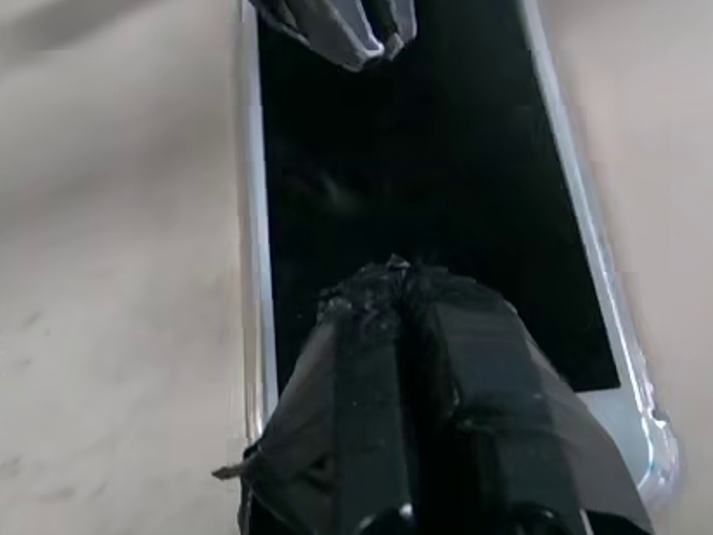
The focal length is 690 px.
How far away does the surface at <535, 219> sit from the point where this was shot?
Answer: 0.129 metres
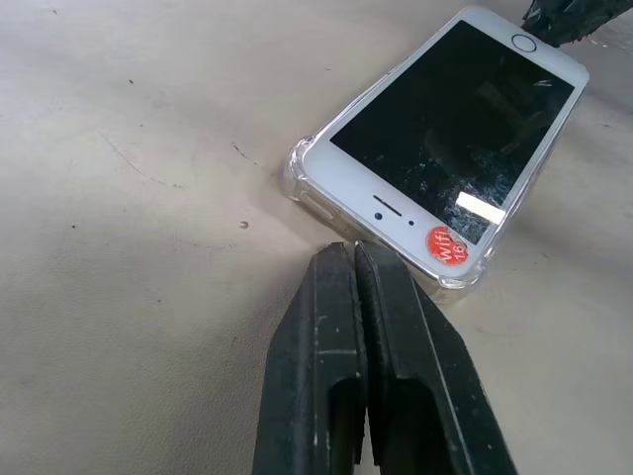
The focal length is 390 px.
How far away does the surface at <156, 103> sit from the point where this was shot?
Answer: 0.116 metres
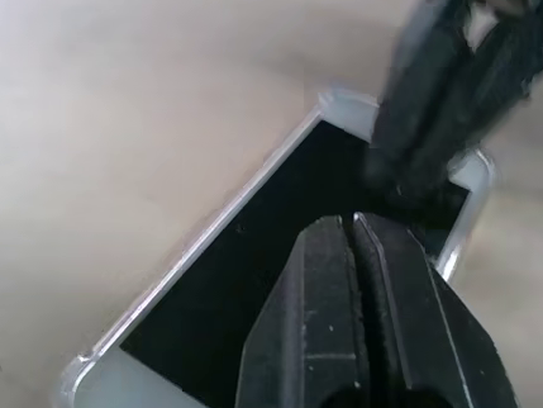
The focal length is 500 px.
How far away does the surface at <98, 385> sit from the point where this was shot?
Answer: 0.104 metres
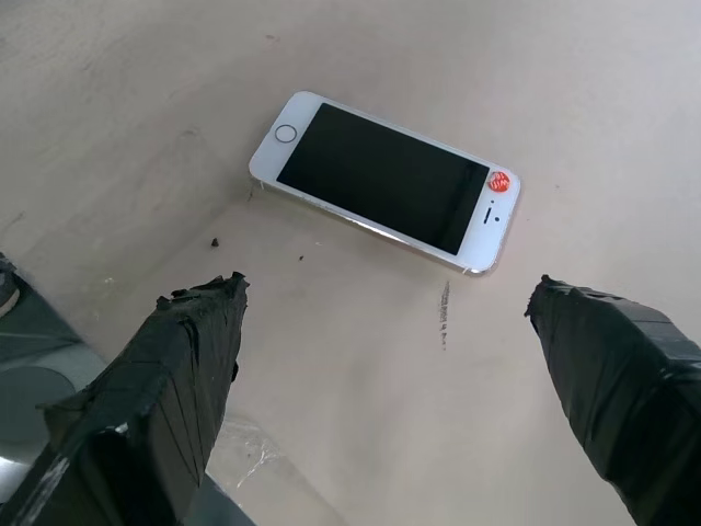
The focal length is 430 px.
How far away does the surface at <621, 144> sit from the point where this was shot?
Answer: 0.215 metres
